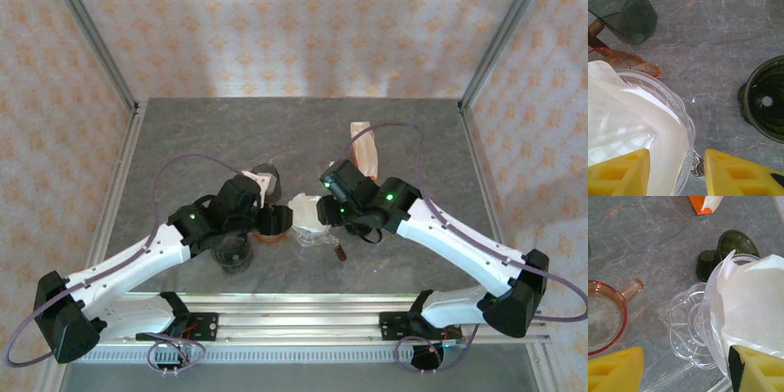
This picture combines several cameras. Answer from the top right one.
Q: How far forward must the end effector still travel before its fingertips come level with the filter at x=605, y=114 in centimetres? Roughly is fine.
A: 4 cm
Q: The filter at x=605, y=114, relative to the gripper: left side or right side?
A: left
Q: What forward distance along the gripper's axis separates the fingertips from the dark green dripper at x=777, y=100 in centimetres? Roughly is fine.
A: 16 cm
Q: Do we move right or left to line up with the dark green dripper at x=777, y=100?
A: right
